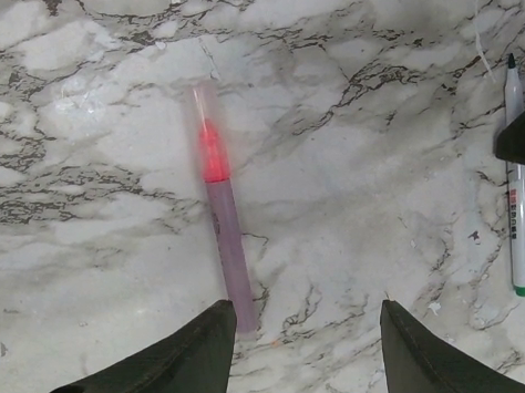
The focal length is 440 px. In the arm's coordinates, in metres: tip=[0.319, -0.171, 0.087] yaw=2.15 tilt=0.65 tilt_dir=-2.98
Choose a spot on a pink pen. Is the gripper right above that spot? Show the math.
Pink pen: pixel (212, 150)
Spot straight below the gripper: (272, 255)
Offset right in the picture: about -0.026 m
Offset up in the picture: about 0.052 m
Picture right, in the arm's axes = (cos(yaw), sin(yaw)) = (cos(2.15), sin(2.15)) = (-0.547, 0.837)
Picture up, in the arm's axes = (-sin(yaw), cos(yaw)) = (-0.837, -0.547)
Move = offset right * picture right + offset up * picture up = -0.026 * (-0.547, 0.837) + 0.052 * (-0.837, -0.547) = (-0.029, -0.050) m
New position = tip + move = (0.319, -0.171) + (-0.029, -0.050) = (0.290, -0.221) m
Length of the move = sqrt((-0.029)^2 + (-0.050)^2) = 0.058 m
Lined up (within 0.02 m)? 0.058 >= 0.02, so no
